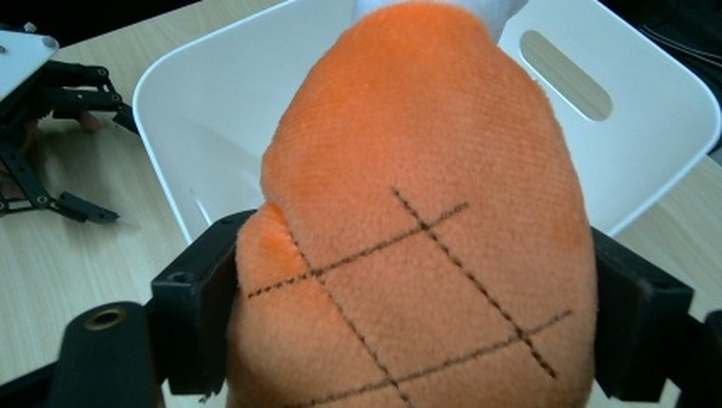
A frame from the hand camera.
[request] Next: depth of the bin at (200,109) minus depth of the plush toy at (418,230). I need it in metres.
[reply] 0.160
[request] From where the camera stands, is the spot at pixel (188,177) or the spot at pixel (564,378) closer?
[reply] spot at pixel (564,378)
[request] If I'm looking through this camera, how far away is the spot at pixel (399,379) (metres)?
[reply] 0.059
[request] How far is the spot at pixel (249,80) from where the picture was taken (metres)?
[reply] 0.227
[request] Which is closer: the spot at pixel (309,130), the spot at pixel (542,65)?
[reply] spot at pixel (309,130)
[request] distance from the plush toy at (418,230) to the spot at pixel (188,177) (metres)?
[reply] 0.184
